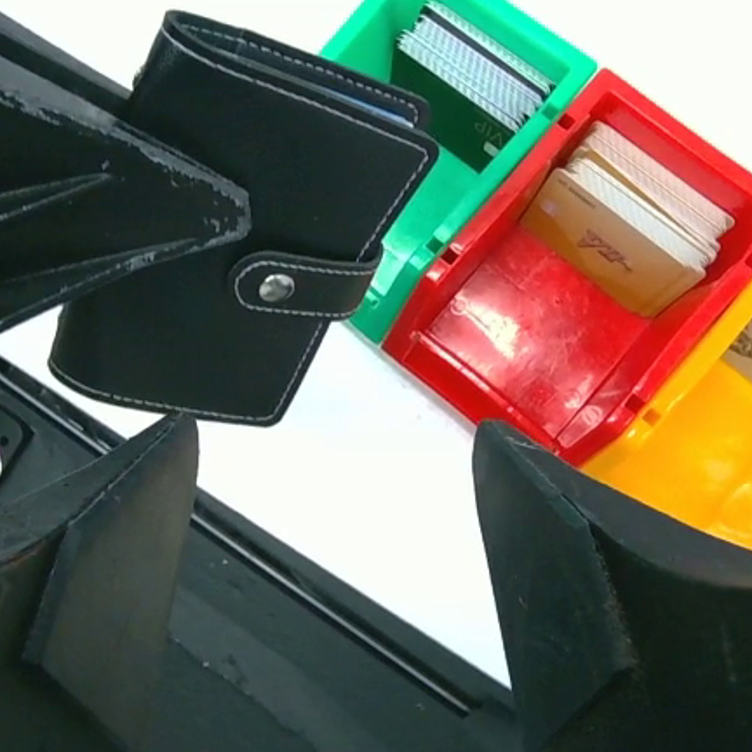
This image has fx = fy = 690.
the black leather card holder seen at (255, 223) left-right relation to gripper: left
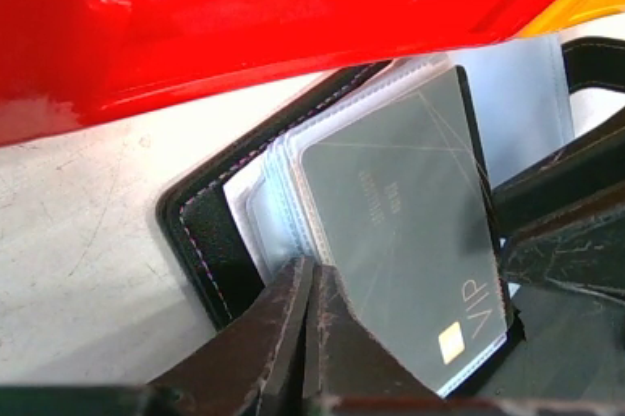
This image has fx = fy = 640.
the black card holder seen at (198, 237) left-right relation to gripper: left
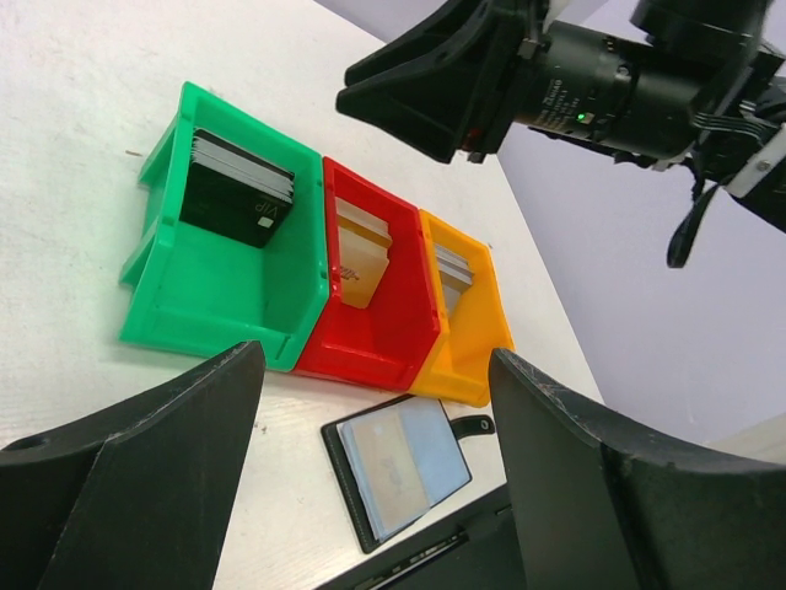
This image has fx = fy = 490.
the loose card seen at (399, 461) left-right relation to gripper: right
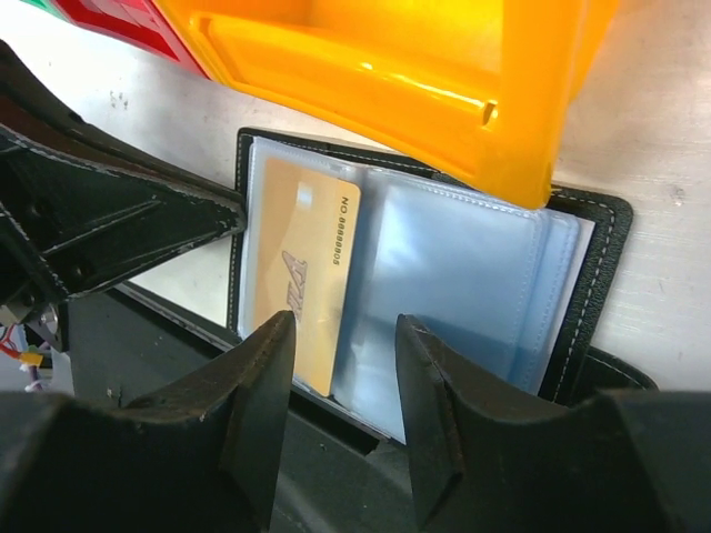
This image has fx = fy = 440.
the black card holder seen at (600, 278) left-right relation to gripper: right
